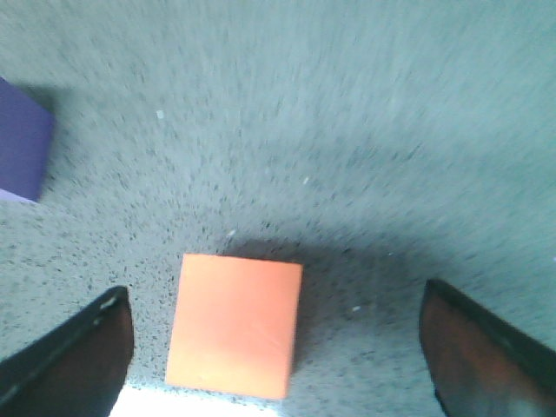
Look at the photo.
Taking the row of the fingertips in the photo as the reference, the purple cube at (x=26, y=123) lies above it.
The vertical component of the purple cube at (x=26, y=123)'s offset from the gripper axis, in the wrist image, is 2 centimetres up.
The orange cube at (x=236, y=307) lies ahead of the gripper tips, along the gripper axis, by 7 centimetres.
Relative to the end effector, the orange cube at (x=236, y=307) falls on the left.
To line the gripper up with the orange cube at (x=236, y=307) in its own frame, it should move 2 centimetres left and 5 centimetres down.
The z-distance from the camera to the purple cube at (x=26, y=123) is 26 centimetres.
